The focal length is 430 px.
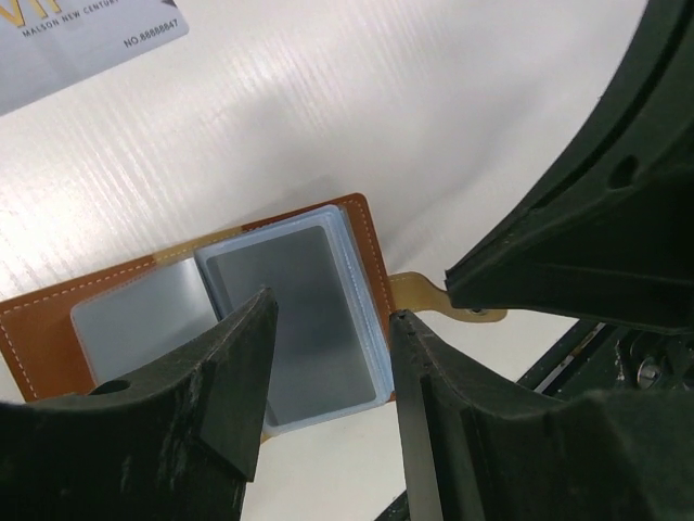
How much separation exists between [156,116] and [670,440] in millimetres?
201

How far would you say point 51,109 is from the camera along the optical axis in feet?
0.54

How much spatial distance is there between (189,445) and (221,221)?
13.9 cm

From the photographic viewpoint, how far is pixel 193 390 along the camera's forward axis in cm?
8.0

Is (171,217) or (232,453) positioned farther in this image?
(171,217)

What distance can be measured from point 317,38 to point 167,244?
0.12 m

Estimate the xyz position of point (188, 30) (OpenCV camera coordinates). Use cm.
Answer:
(-7.1, -10.4, 18.6)

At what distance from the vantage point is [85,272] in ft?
0.57

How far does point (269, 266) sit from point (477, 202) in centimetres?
14.5

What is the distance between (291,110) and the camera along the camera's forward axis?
0.683ft

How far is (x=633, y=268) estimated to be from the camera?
0.430 feet

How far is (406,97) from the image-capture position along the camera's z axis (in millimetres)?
236

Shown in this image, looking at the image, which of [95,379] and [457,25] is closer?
[95,379]

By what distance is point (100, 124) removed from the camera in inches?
6.83

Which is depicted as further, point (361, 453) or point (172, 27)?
point (361, 453)

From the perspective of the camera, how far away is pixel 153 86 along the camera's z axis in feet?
0.59

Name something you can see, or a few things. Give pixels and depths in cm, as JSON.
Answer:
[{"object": "card holder", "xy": [315, 282], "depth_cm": 18.2}]

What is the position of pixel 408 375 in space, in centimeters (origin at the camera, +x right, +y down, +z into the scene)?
(1.5, 2.7, 10.6)
